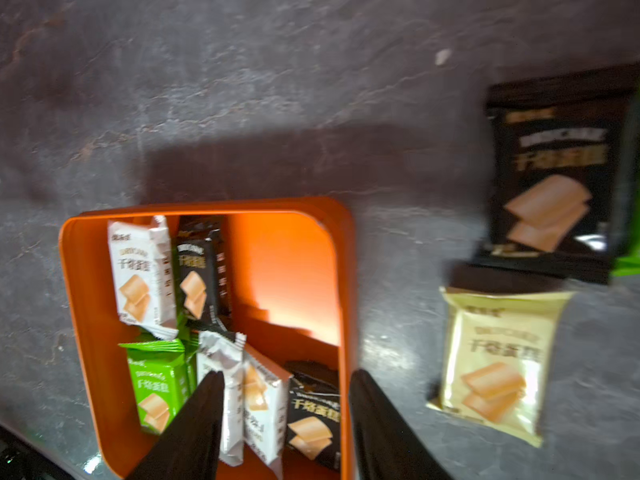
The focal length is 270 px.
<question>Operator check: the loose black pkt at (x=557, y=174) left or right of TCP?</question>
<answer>right</answer>
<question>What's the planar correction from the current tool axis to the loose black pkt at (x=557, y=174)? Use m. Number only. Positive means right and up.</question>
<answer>(0.121, 0.057)</answer>
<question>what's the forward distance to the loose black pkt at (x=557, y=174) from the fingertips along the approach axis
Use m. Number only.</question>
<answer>0.057</answer>
